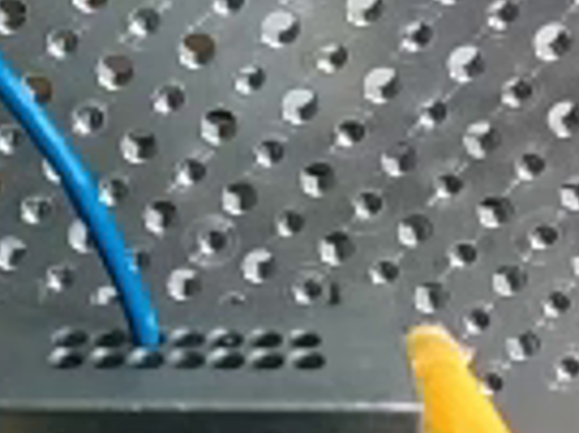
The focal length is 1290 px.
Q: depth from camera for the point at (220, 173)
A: It's 31.5 centimetres away.
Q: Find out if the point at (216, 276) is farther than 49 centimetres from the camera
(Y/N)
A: N.
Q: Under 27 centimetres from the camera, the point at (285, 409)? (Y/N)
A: Y.
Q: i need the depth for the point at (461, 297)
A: Close to 33.5 centimetres.
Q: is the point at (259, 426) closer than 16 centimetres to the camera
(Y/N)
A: Y.
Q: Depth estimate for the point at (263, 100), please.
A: Somewhere near 30.7 centimetres.
